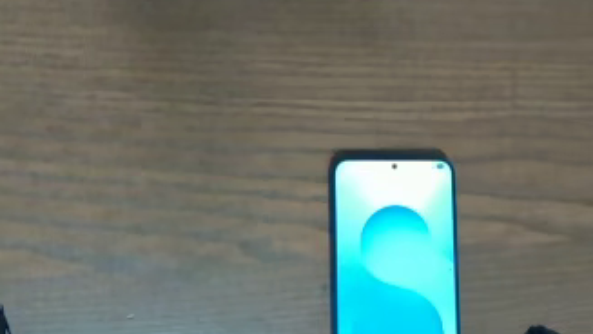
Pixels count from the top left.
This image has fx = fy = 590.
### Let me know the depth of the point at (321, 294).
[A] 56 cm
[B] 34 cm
[B]

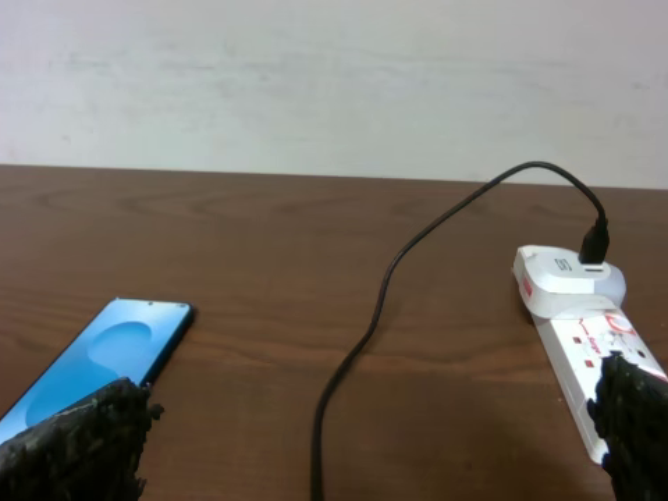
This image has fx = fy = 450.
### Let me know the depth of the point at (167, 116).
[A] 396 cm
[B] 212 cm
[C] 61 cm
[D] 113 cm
[C]

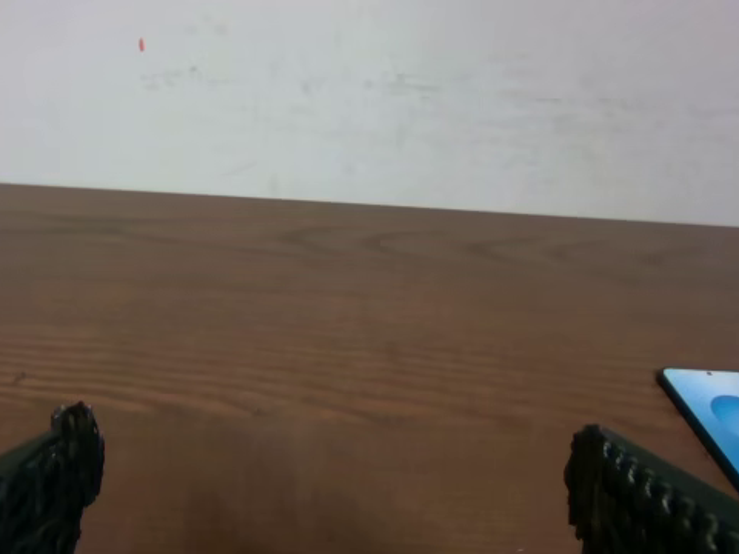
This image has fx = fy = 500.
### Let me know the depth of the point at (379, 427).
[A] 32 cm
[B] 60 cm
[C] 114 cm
[A]

